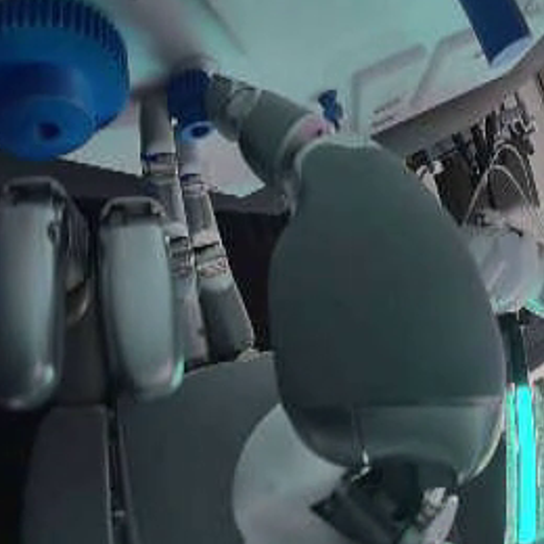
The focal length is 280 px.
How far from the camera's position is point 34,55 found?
0.160 ft

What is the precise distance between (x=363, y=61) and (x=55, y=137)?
0.161 m

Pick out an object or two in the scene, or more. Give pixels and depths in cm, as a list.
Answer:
- blue gear (42, 70): 5.3 cm
- small blue peg (193, 93): 10.5 cm

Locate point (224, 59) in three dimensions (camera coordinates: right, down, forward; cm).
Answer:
(-2.0, -7.2, 10.4)

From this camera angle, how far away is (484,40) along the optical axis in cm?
5.8

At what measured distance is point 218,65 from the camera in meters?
0.107

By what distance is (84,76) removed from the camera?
6.4cm

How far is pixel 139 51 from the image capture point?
0.080 metres

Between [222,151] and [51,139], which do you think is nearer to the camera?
[51,139]

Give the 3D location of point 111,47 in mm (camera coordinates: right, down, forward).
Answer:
(-49, -52, 64)

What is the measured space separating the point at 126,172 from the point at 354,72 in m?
0.163

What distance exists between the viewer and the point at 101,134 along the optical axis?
0.391 ft

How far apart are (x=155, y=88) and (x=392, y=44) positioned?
134mm

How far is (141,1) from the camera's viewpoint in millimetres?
62

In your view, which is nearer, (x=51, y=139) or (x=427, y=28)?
(x=51, y=139)

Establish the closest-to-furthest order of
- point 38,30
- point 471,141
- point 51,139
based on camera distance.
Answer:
point 38,30 → point 51,139 → point 471,141

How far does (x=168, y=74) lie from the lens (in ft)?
0.327

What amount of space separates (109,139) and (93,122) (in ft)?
0.195
